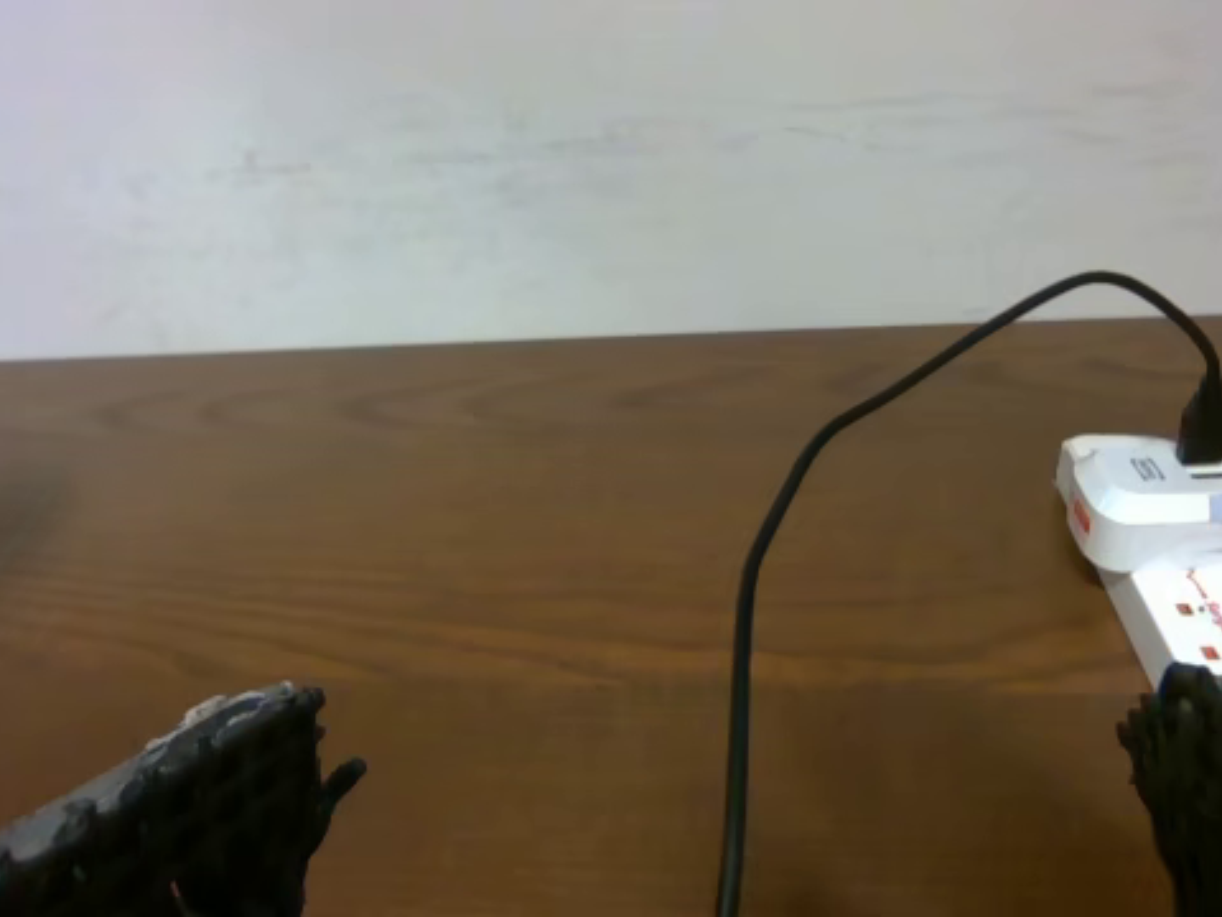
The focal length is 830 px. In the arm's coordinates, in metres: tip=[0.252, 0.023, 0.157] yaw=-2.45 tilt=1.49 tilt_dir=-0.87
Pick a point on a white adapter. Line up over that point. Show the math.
White adapter: at (1167, 520)
Going straight down, the gripper lands: below the picture
Gap right in the picture ≈ 0.161 m
Gap up in the picture ≈ 0.195 m
Picture right, in the arm's axes = (cos(yaw), sin(yaw)) = (cos(-2.45), sin(-2.45)) = (-0.770, -0.638)
Picture up, in the arm's axes = (-sin(yaw), cos(yaw)) = (0.638, -0.770)
Move = gap right × picture right + gap up × picture up = 0.161 × (-0.770, -0.638) + 0.195 × (0.638, -0.770) = (0.000, -0.253) m
Target = tip + move = (0.252, 0.023) + (0.000, -0.253) = (0.252, -0.230) m
Distance to move = √(0.000² + (-0.253)²) = 0.253 m
Lined up before moving (within 0.02 m)? 0.253 ≥ 0.02, so no
